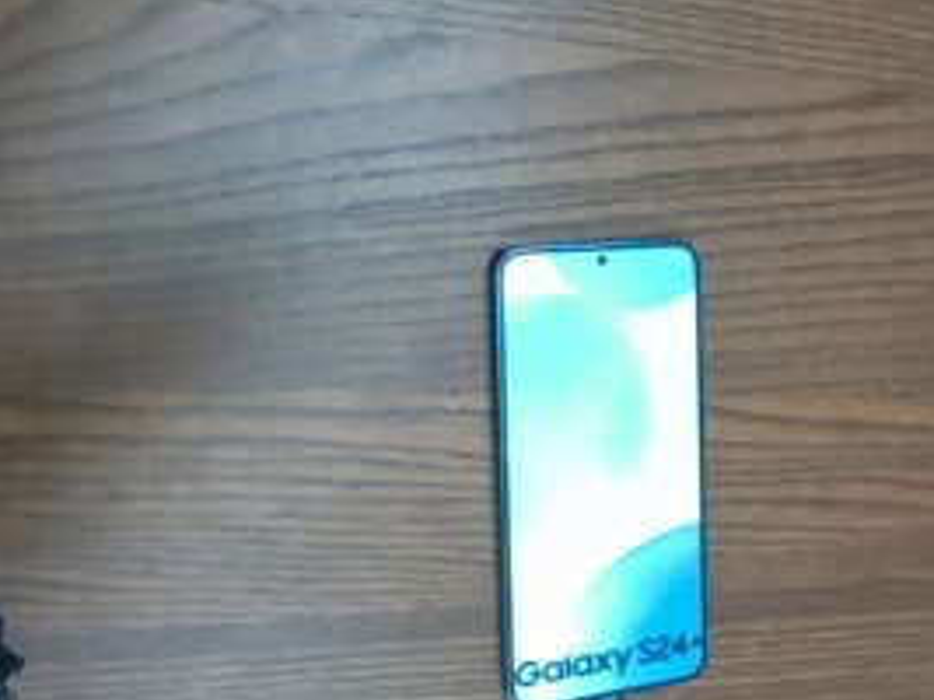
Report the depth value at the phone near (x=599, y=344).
Somewhere near 39.1 cm.

